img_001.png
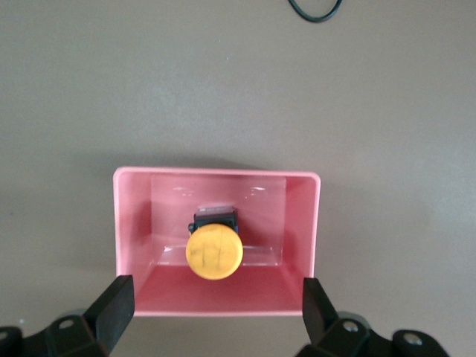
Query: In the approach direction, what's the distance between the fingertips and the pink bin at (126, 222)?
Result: 5.1cm
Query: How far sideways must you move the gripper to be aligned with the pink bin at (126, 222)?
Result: 7.2cm to the left
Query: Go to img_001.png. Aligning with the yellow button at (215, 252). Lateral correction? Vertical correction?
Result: 0.5cm to the left / 0.8cm up
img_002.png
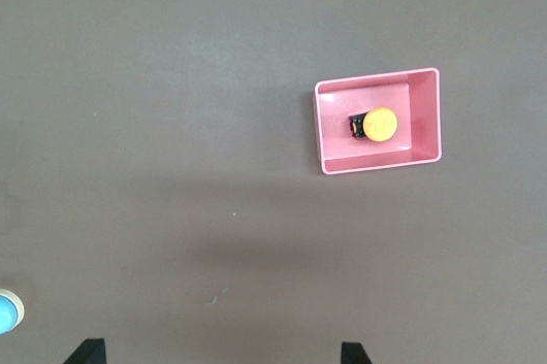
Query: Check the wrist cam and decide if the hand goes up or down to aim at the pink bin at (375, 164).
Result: Up
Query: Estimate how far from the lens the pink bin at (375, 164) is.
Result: 49.2cm
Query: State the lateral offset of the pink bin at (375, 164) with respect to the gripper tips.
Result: 16.4cm to the right
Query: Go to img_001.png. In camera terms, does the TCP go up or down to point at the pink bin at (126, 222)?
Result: Up
